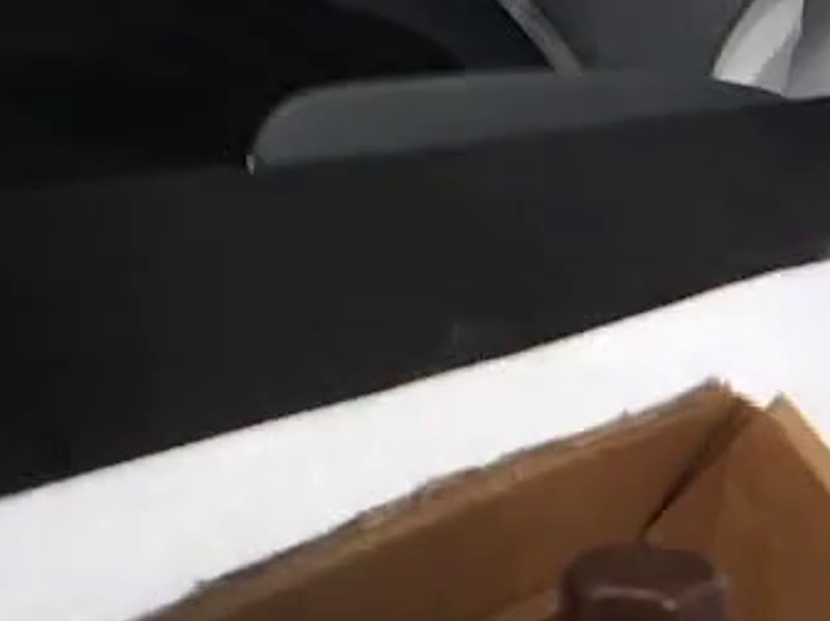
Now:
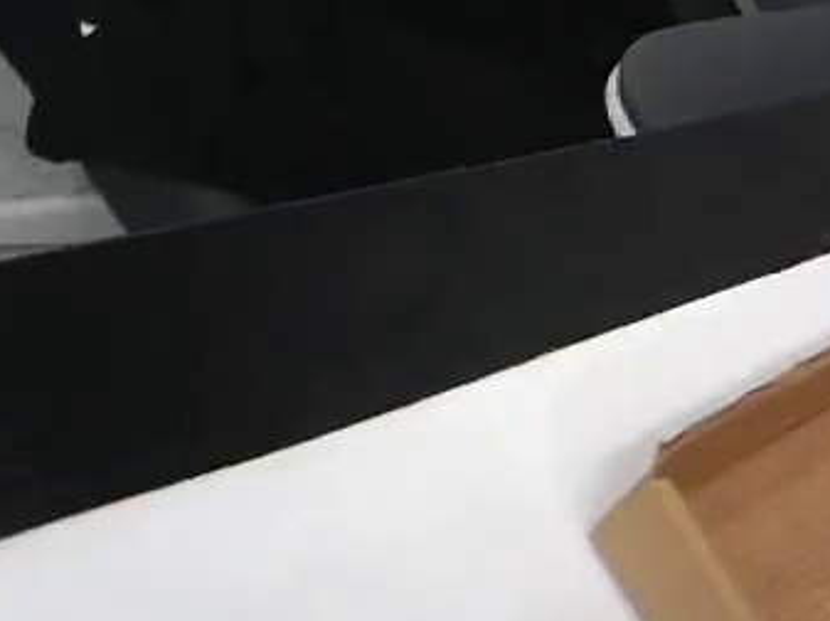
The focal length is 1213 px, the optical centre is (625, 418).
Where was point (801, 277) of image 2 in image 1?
[407, 411]
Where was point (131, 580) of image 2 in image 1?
out of view
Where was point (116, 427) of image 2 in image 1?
out of view
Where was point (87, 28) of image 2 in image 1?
out of view
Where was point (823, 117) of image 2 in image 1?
[497, 166]
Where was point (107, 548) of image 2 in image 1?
out of view
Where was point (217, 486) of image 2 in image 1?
out of view
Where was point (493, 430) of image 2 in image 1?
out of view
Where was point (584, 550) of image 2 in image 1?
out of view
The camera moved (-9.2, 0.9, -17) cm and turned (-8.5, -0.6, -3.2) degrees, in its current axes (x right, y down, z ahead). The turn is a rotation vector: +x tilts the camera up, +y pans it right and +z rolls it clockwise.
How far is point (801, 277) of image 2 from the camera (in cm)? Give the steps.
Same point in image 1: (407, 411)
Lens distortion: small
With the camera's turn undone = (407, 411) rotated by (8.5, 0.6, 3.2) degrees = (423, 218)
Shift in x = 423 - 801 = -378 px
Pixels from centre = 423 - 625 = -202 px
Depth = (focal length * move right - pixels from centre * move ahead) / shift = (1213 * (-9.2) - (-202) * (-17)) / (-378) = (-11159.6 - 3434) / (-378) = -14593.6 / (-378) = 38.6 cm
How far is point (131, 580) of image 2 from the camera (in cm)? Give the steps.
Same point in image 1: out of view, so can't triangulate
Depth by eye: about 25.9 cm
